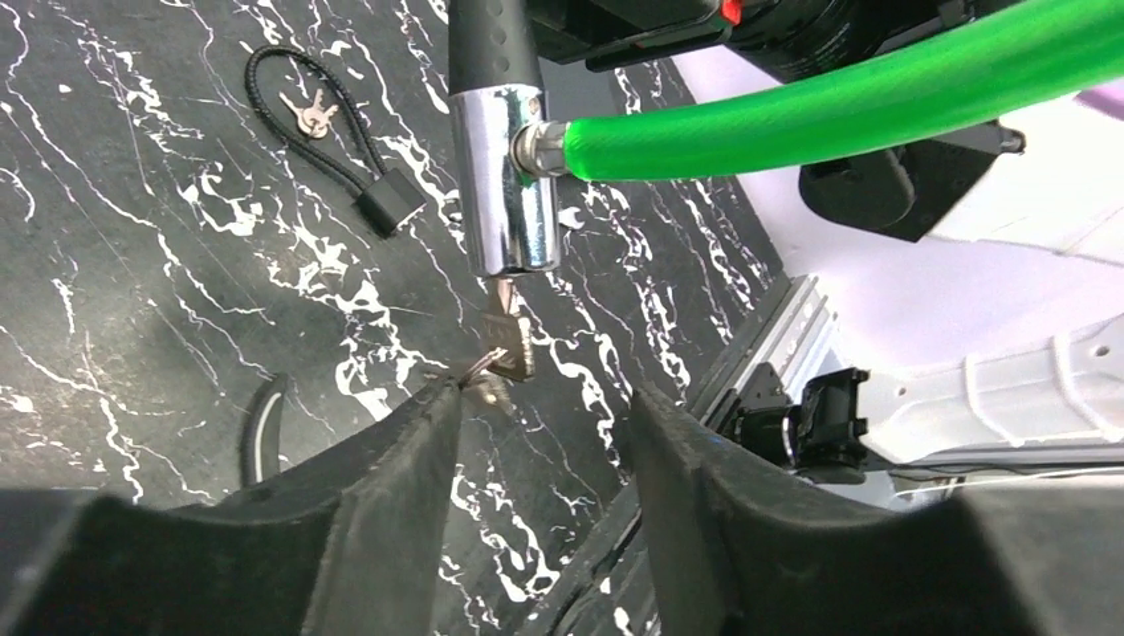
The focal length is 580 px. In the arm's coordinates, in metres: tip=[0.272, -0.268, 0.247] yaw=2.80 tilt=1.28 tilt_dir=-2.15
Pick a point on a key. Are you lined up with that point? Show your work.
Key: at (505, 323)
Spot straight below the gripper: (290, 453)
Gap right in the picture ≈ -0.022 m, ignoring height (the point only appears right of the landing spot because of the viewpoint)
Gap up in the picture ≈ 0.010 m
Picture right, in the arm's axes = (cos(yaw), sin(yaw)) = (cos(2.80), sin(2.80)) = (-0.942, 0.335)
Picture up, in the arm's axes = (-sin(yaw), cos(yaw)) = (-0.335, -0.942)
Move = gap right · picture right + gap up · picture up = -0.022 · (-0.942, 0.335) + 0.010 · (-0.335, -0.942) = (0.017, -0.017) m
Goal = tip + move = (0.272, -0.268) + (0.017, -0.017) = (0.289, -0.285) m
Distance to move = √(0.017² + (-0.017)²) = 0.024 m
Lined up (within 0.02 m)? 0.024 ≥ 0.02, so no
